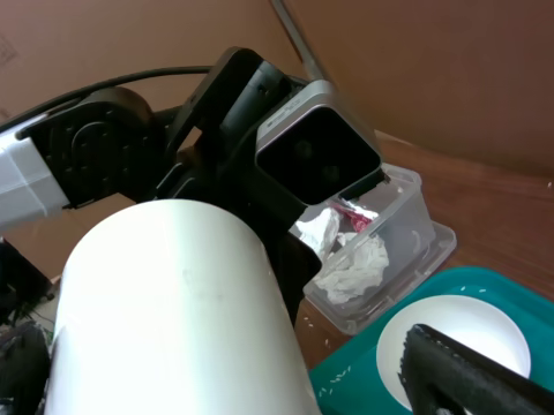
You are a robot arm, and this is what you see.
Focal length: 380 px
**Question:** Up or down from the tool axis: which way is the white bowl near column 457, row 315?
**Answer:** down

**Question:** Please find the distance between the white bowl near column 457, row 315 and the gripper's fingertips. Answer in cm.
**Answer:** approx. 34.6 cm

